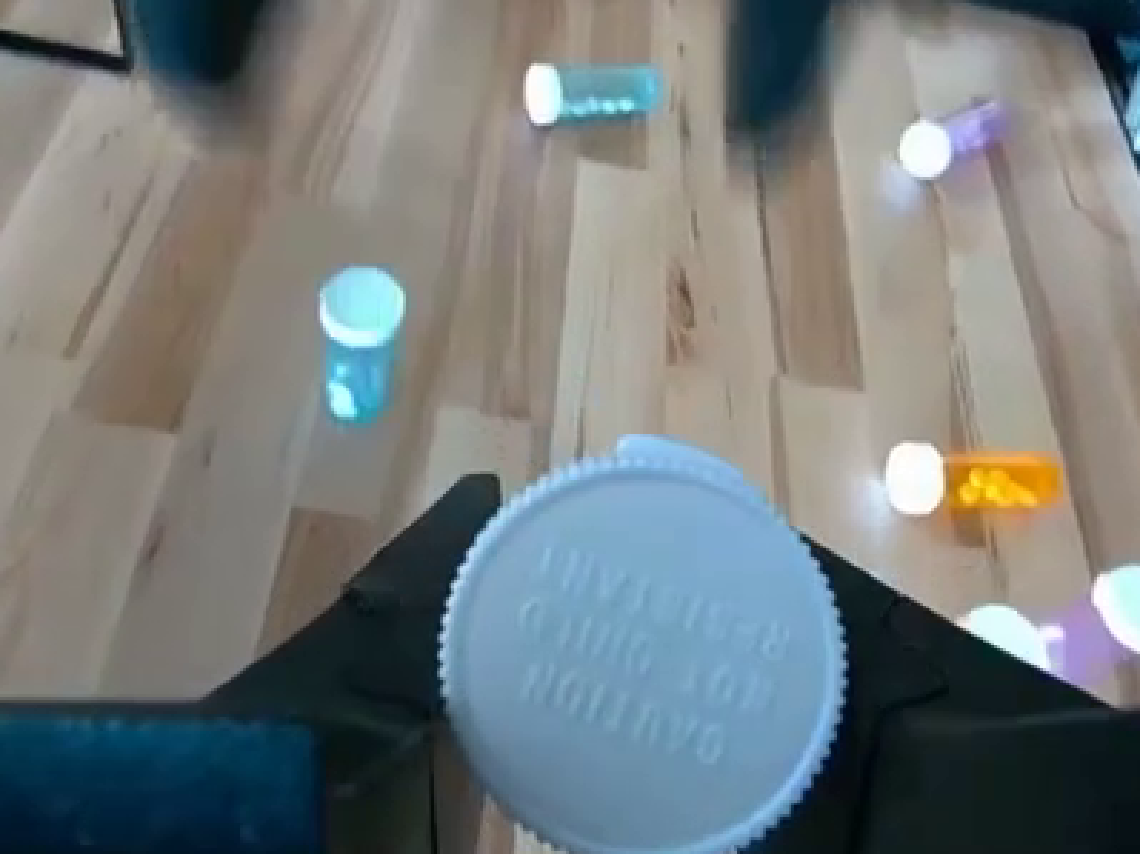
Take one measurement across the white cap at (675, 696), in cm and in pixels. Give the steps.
Physical span ≈ 2.8 cm
Opposite edges: (496, 517), (789, 810)
Span in pixels = √((789 - 496)² + (810 - 517)²) = 414 px
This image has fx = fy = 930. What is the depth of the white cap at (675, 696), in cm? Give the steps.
Distance = focal length · physical span / span in pixels = 930 · 2.8 / 414 = 6.3 cm
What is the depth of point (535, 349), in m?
0.375
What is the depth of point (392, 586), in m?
0.075
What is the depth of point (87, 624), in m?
0.290
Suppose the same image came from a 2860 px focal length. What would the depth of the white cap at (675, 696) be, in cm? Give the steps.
Distance = focal length · physical span / span in pixels = 2860 · 2.8 / 414 = 19.3 cm
